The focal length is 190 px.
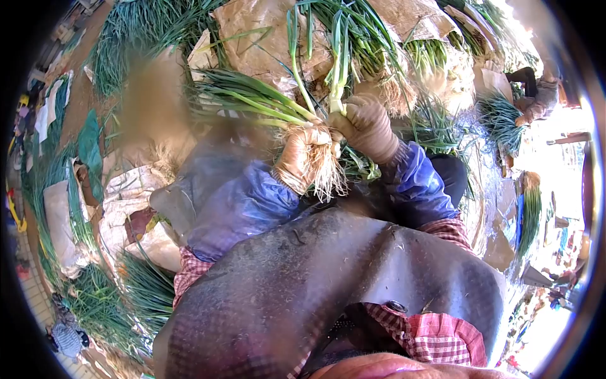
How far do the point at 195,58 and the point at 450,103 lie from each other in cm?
123.8

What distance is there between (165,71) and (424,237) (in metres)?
0.984

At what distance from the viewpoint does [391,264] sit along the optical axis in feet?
0.567

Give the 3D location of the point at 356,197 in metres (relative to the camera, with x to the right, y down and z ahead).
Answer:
(0.133, 0.016, 0.455)

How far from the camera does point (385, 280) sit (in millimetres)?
155

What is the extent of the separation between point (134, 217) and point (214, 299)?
0.899 metres

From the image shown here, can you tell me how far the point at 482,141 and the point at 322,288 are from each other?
1.365 meters

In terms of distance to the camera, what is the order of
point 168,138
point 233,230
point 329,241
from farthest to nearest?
1. point 168,138
2. point 233,230
3. point 329,241

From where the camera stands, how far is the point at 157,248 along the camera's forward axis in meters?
0.638

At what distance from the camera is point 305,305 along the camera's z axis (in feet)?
0.561

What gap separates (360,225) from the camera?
271 millimetres

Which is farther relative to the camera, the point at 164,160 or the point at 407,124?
the point at 407,124

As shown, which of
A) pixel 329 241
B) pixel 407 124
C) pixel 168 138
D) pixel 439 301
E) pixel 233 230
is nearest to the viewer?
pixel 439 301

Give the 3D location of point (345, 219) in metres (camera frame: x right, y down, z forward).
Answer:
(0.064, 0.041, 0.274)

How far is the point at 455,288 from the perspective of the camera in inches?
5.09

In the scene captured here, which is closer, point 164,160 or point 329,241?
point 329,241

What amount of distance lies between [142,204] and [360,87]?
1.024 m

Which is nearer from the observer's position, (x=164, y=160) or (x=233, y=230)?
(x=233, y=230)

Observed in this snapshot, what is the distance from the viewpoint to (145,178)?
2.253 feet

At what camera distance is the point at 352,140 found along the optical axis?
0.296m

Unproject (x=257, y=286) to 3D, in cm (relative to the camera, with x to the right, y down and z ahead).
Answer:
(-4.9, 10.6, 19.4)

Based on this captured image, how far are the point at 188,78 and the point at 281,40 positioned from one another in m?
0.424

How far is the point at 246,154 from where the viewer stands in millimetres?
540
